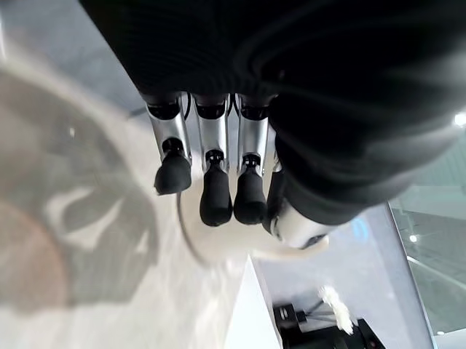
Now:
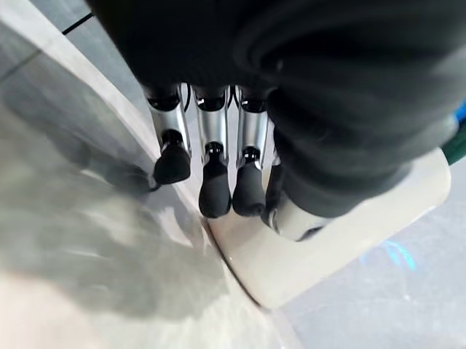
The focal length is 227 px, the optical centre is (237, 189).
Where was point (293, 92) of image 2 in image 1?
on the gripper
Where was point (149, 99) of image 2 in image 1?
on the gripper
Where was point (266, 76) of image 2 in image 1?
on the gripper
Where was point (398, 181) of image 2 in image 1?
on the gripper
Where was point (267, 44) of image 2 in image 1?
on the gripper
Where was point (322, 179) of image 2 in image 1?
on the gripper
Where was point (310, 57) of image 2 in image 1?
on the gripper
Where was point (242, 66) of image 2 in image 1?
on the gripper
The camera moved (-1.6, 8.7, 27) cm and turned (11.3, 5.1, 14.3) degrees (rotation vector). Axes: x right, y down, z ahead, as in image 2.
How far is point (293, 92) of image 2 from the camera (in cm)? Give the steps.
Same point in image 1: it moves with the camera, so can't triangulate
Estimated depth ≈ 5.7 cm
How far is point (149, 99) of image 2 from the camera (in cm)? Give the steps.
Same point in image 1: it moves with the camera, so can't triangulate
Estimated depth ≈ 11.9 cm
